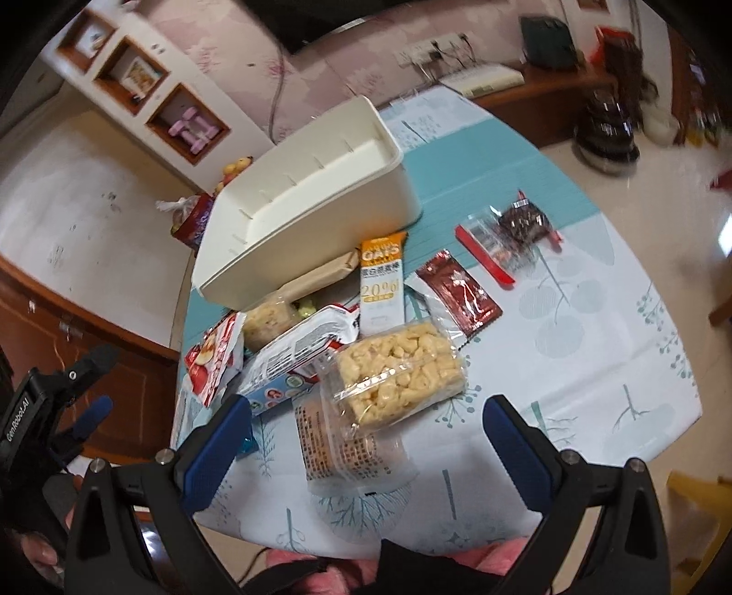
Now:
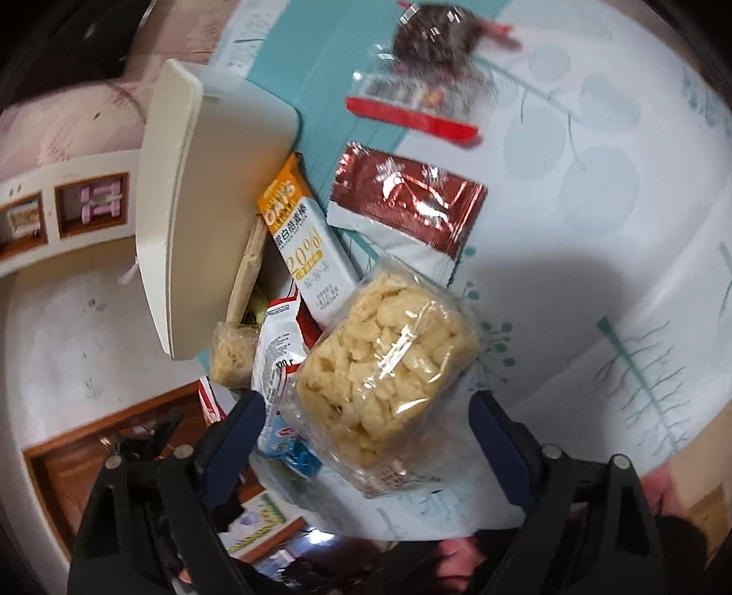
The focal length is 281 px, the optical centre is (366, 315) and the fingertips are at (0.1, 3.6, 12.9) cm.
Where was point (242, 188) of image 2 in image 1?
[358, 226]
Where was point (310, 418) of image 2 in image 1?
[338, 376]
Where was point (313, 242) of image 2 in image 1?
[390, 286]
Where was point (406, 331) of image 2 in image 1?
[431, 353]
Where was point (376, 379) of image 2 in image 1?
[401, 369]
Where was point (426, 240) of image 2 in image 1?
[458, 321]
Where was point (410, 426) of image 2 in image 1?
[405, 407]
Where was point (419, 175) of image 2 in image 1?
[473, 288]
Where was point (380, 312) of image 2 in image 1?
[422, 338]
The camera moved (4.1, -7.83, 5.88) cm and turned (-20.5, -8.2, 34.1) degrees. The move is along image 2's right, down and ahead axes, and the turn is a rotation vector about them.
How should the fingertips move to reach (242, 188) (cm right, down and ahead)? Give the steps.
Same point in image 1: (358, 226)
Lens distortion: too large to triangulate
Depth: about 16.3 cm
Right of the camera: about -8.4 cm
Down from the camera: about -8.6 cm
Offset = (right, down, depth) - fingertips = (-8.4, -8.6, 16.3) - (0.1, 3.6, 12.9) = (-8.5, -12.2, 3.4) cm
Between the fingers? no
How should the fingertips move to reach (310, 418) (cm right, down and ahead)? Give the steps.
Same point in image 1: (338, 376)
Lens distortion: small
With the camera's turn undone = (338, 376) rotated by (20.5, 8.2, -34.1) degrees = (386, 273)
Shift in y = 273 - 418 = -145 px
Pixels from centre = 273 - 315 = -42 px
Depth = (focal length * move down - pixels from centre * move ahead) / shift = (281 * (-7.83) - (-42) * 5.88) / (-145) = (-2200.23 - (-246.96)) / (-145) = -1953.27 / (-145) = 13.5 cm
Right of the camera: about -2.8 cm
Down from the camera: about 5.2 cm
Offset = (right, down, depth) - fingertips = (-2.8, 5.2, 13.5) - (0.1, 3.6, 12.9) = (-2.9, 1.6, 0.6) cm
Between the fingers? maybe
